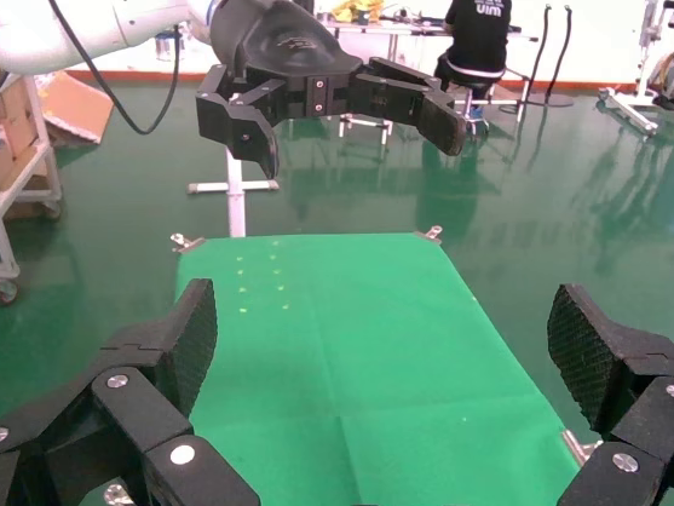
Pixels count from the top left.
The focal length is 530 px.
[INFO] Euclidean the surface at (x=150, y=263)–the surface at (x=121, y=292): 0.20 m
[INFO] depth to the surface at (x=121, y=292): 1.96 m
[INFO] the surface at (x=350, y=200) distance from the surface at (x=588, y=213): 1.27 m
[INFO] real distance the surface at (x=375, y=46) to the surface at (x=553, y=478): 3.43 m
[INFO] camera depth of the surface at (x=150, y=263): 2.13 m
